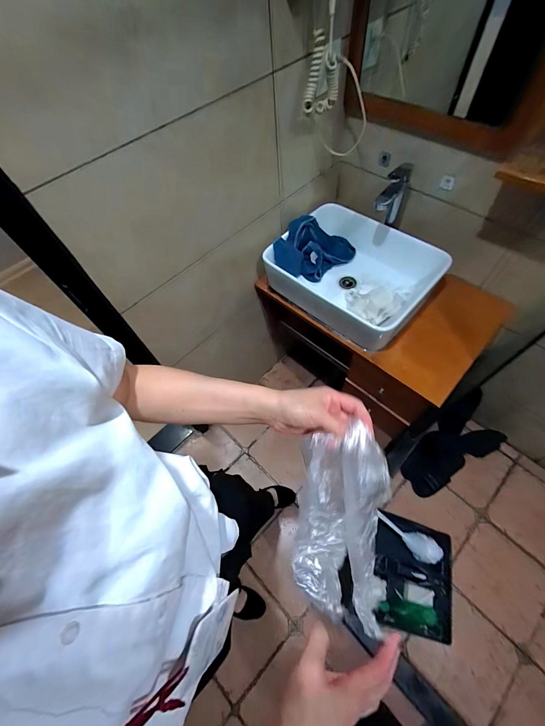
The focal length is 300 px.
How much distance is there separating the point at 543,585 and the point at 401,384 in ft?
3.145

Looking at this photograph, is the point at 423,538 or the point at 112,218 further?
the point at 423,538

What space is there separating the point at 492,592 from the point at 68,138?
1.726 meters

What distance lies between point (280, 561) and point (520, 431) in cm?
106.7

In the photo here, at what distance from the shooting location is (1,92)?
1.436 ft

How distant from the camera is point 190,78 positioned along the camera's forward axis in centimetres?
48.3

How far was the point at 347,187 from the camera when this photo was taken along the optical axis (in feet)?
3.176

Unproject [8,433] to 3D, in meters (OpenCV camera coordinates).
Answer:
(-0.155, 0.041, 0.175)

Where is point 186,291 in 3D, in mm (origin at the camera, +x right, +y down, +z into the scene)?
(-239, -201, 831)

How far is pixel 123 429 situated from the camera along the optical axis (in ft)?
0.805

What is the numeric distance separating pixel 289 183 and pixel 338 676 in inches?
41.45

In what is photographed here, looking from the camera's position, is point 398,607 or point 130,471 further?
point 398,607

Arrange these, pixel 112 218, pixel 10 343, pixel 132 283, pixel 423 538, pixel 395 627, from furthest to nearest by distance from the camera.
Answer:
1. pixel 423 538
2. pixel 395 627
3. pixel 132 283
4. pixel 112 218
5. pixel 10 343

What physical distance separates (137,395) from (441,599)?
124.2cm

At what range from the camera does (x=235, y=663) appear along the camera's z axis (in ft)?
3.290

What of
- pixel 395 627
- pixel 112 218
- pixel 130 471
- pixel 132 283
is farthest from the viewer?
pixel 395 627

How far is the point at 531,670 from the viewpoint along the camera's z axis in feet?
3.106

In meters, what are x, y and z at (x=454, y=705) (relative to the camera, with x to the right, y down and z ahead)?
(0.572, 1.078, 0.934)

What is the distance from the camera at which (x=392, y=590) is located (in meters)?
1.046

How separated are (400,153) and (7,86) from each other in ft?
2.764

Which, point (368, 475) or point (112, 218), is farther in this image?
point (112, 218)

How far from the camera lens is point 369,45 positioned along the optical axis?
30.01 inches

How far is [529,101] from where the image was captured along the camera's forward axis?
57.1 cm
